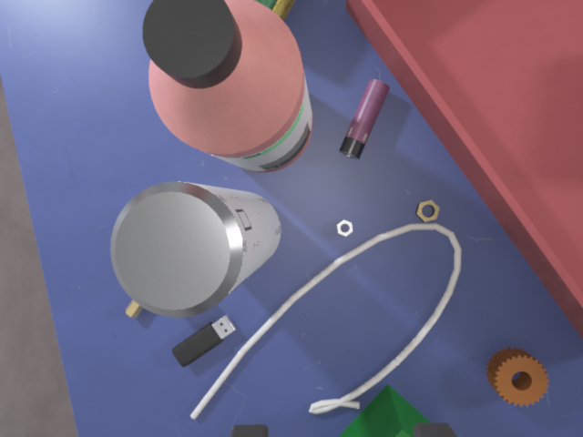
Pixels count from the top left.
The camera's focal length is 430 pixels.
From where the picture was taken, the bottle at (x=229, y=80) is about 0.153 metres away.
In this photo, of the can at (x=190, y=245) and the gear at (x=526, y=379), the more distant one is the gear.
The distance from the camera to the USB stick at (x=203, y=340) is 0.291 metres.
